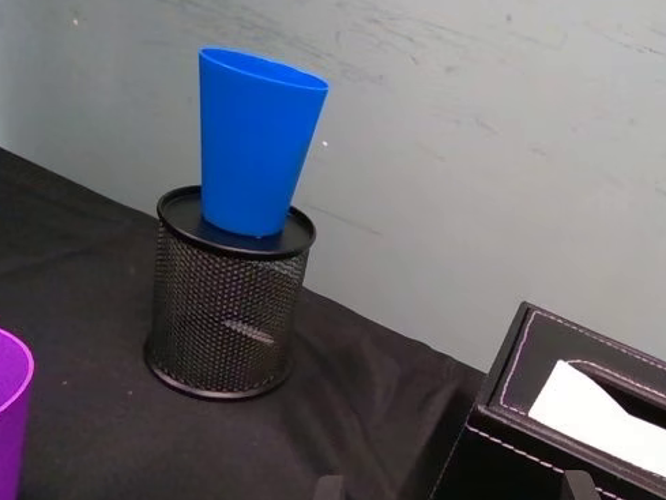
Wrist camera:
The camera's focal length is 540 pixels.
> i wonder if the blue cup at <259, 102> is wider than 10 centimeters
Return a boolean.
false
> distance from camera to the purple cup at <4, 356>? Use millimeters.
190
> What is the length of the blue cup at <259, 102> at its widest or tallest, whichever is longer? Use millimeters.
94
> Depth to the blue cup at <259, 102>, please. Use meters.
0.243
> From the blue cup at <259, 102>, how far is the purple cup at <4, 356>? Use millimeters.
145
